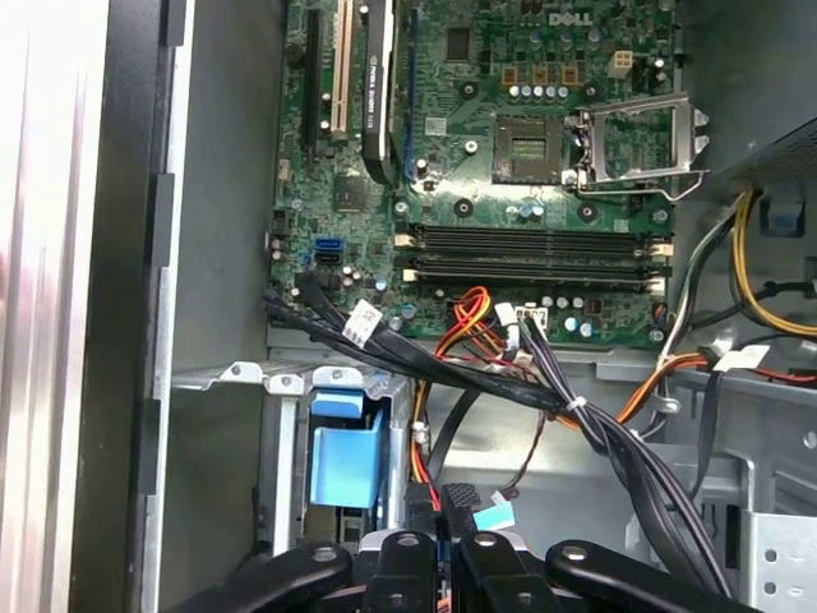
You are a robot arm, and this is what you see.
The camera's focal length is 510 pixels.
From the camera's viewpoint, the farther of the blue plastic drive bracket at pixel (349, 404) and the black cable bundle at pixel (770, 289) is the black cable bundle.
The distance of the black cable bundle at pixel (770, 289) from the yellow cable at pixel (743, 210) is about 2 inches.
